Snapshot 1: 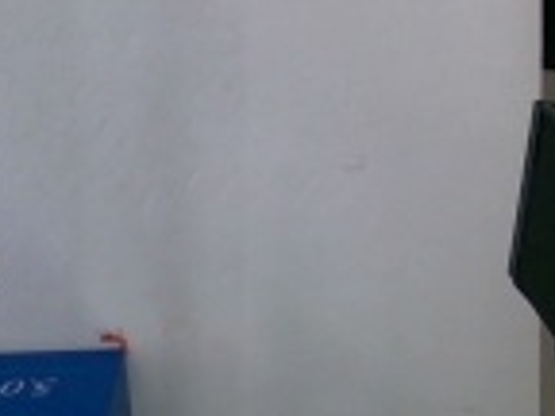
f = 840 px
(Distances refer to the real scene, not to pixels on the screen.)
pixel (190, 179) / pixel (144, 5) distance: 2 in.
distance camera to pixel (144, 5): 10 in.
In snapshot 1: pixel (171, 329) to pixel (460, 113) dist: 5 in.
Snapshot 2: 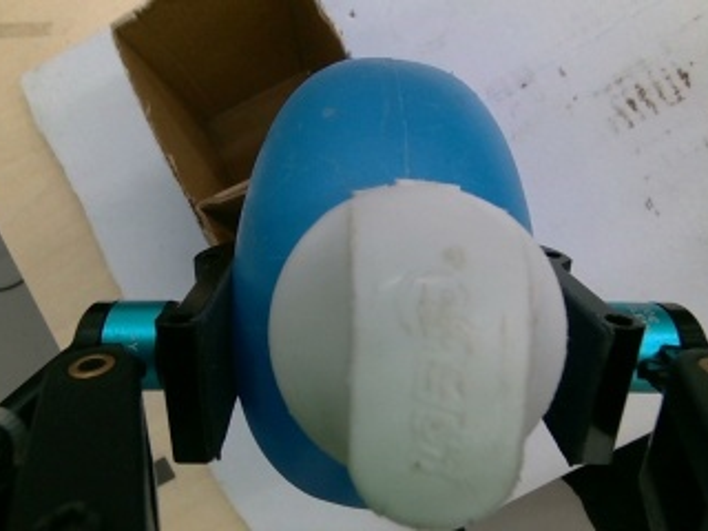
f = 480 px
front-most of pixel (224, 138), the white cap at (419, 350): The white cap at (419, 350).
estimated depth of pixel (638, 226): 15 in.
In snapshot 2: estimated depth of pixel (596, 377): 3 in.
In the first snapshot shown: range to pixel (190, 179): 11 in.
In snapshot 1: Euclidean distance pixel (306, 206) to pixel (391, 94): 2 in.
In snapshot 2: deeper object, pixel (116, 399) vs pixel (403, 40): Pixel (403, 40).
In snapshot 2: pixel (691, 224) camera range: 15 in.
